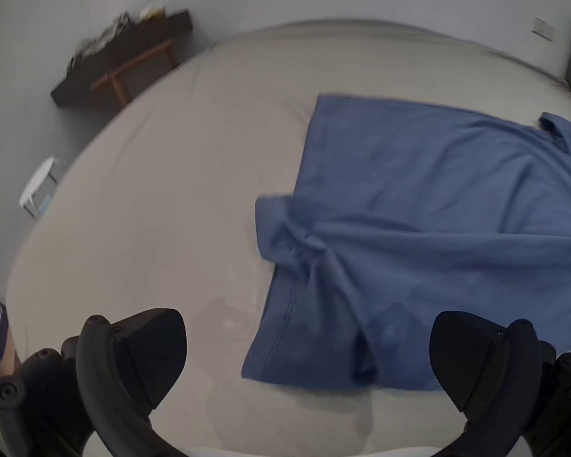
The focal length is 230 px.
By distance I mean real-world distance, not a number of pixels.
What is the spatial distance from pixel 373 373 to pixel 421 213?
14.4 cm

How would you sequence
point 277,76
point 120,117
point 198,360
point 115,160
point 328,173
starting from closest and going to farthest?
1. point 198,360
2. point 328,173
3. point 115,160
4. point 277,76
5. point 120,117

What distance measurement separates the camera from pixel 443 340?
6.7 centimetres

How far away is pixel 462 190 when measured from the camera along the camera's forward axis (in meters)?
0.19

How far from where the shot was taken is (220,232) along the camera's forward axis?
213 mm

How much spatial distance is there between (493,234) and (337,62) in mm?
483

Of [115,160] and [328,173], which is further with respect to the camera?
[115,160]

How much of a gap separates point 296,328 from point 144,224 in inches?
8.21

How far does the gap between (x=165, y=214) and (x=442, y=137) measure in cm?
36.3

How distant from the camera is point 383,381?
117 millimetres

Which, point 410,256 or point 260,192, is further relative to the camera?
point 260,192

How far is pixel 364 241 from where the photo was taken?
180 mm

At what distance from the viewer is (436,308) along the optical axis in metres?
0.14

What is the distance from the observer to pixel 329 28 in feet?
2.15

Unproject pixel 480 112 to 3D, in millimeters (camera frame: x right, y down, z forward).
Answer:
(335, -194, 252)

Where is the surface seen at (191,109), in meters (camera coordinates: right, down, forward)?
(-0.192, -0.228, 0.383)

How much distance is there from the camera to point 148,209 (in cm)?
25.1

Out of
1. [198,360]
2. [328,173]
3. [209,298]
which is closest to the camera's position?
[198,360]

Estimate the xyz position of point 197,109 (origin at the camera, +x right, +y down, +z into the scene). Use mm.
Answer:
(-177, -223, 377)

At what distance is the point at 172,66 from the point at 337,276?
1.24 m

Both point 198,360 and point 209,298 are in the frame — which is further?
point 209,298

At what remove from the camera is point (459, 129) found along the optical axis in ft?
0.78

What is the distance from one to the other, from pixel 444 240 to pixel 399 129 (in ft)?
0.55
